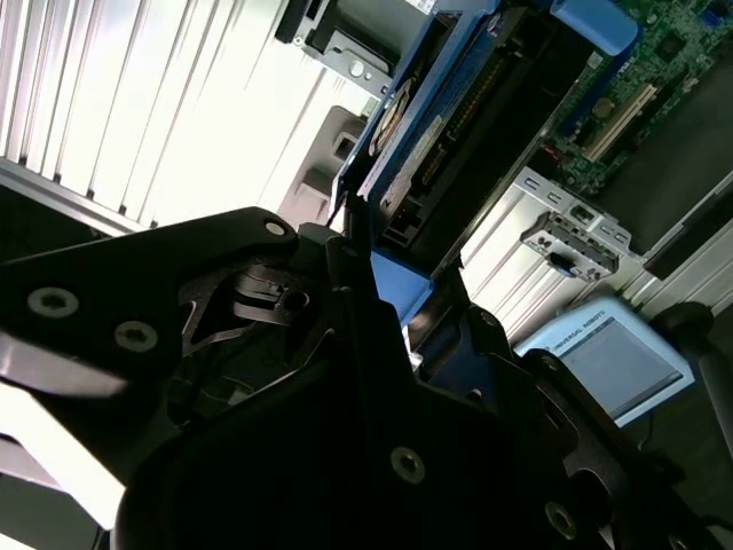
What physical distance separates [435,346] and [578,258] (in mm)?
338

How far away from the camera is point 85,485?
0.063 meters

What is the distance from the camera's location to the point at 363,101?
47.6 centimetres

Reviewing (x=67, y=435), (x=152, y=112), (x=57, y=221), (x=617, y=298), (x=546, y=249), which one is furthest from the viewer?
(x=57, y=221)

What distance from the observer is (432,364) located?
12.6 centimetres

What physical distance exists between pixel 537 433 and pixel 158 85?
0.515 metres

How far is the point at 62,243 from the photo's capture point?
1506mm

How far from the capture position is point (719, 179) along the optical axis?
34.1cm

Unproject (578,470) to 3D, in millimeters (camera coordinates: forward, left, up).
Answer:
(101, -48, -44)

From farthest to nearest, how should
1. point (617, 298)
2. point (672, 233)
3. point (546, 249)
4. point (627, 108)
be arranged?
point (617, 298), point (627, 108), point (546, 249), point (672, 233)

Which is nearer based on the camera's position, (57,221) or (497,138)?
(497,138)

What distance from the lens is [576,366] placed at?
2.001ft

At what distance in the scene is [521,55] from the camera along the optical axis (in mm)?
115

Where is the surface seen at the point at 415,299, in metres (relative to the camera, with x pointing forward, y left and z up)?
(0.134, -0.015, -0.008)

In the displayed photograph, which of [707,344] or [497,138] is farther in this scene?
[707,344]

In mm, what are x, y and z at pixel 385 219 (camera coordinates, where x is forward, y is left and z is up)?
(139, -6, 16)

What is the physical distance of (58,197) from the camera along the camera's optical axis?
1.781 feet

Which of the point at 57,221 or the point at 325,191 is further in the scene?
the point at 57,221

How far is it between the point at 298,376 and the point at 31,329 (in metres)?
0.041

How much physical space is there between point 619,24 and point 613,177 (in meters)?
0.436

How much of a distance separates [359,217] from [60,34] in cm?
48.9

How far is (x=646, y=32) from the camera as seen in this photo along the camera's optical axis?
41.8cm

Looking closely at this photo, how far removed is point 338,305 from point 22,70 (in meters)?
0.561
